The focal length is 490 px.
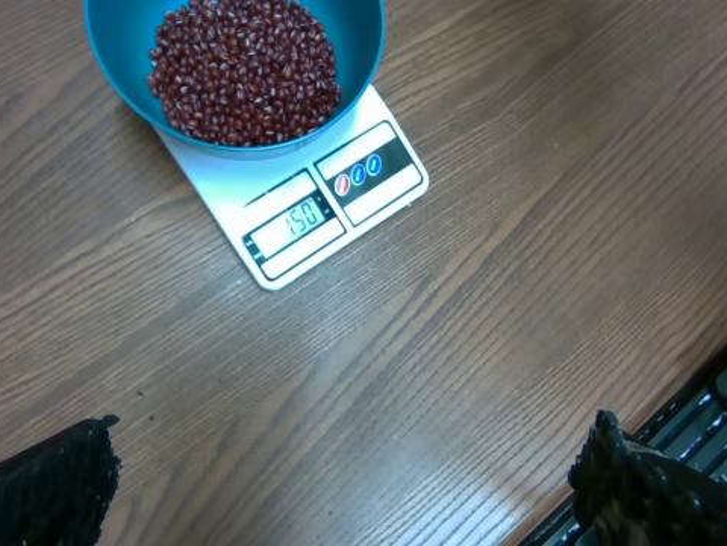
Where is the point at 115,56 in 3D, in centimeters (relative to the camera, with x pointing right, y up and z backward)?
(-14.5, 12.6, -28.3)

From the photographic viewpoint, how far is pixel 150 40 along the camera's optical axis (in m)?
0.32

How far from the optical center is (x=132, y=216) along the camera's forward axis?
1.153 ft

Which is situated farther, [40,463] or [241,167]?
[241,167]

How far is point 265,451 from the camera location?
1.145 ft

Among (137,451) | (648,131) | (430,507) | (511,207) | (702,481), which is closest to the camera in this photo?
(702,481)

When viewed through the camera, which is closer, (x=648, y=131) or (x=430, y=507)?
(x=430, y=507)

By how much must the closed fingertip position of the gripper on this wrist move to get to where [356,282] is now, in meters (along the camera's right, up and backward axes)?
(-0.003, 0.027, -0.281)

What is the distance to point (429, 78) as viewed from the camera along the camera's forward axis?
1.336ft

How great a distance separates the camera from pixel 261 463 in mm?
347

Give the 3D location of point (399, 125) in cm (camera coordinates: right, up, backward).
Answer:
(2.8, 11.9, -39.7)

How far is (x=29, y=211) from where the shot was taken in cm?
33.9

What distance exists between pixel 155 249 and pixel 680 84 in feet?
1.58

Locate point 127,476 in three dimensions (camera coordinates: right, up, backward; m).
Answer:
(-0.161, -0.139, -0.330)

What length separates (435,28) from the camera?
16.31 inches

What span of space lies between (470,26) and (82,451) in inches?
17.21

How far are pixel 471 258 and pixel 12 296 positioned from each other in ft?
1.10

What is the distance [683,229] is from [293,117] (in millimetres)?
354

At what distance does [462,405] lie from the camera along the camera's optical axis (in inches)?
14.94

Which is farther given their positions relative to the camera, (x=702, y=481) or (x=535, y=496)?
(x=535, y=496)

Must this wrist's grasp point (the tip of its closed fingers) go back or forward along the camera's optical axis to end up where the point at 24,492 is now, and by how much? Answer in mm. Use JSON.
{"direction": "back", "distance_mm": 24}

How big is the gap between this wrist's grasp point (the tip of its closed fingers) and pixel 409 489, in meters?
0.30

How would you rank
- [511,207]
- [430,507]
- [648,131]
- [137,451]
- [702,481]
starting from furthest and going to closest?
[648,131] → [511,207] → [430,507] → [137,451] → [702,481]

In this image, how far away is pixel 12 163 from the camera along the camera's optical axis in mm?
341

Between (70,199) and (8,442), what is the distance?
6.65 inches

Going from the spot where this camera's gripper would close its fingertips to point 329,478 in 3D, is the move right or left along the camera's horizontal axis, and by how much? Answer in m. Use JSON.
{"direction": "left", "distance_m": 0.022}

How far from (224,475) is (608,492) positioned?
1.003 ft
